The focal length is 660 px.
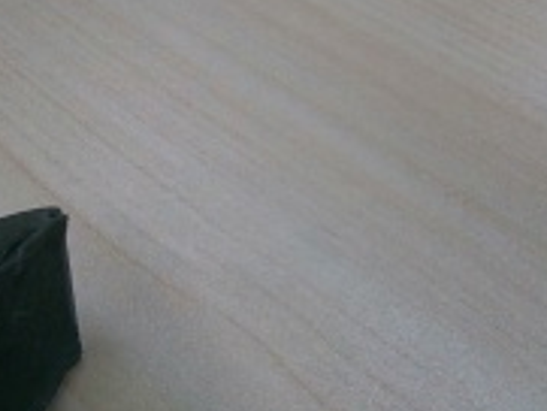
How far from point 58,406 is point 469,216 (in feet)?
0.227

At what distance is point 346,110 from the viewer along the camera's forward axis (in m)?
0.120

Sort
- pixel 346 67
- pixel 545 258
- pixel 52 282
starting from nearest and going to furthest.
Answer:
pixel 52 282
pixel 545 258
pixel 346 67

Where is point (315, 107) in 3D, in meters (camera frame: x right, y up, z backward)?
(0.008, 0.018, -0.121)

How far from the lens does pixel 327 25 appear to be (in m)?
0.131

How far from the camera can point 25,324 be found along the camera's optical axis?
75 millimetres

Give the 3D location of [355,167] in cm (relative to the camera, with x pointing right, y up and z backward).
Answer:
(1.4, 0.7, -11.4)

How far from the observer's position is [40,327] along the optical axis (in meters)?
0.078

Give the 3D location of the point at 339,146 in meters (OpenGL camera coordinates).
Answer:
(0.012, 0.011, -0.116)

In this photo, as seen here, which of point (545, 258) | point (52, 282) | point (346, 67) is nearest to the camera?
point (52, 282)

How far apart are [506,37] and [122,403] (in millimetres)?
96

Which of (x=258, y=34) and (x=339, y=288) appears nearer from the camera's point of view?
(x=339, y=288)

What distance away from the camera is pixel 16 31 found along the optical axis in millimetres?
136

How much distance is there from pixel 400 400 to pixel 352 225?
0.096 feet

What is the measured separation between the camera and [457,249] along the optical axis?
104 mm

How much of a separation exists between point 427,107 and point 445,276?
0.034 meters

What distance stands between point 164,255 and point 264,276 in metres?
0.017

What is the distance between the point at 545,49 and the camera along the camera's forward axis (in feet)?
0.408

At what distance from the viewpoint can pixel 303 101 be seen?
12.2 cm

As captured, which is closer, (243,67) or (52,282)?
(52,282)

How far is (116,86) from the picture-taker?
0.127 m

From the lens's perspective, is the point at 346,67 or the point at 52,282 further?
the point at 346,67

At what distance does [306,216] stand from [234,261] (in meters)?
0.014
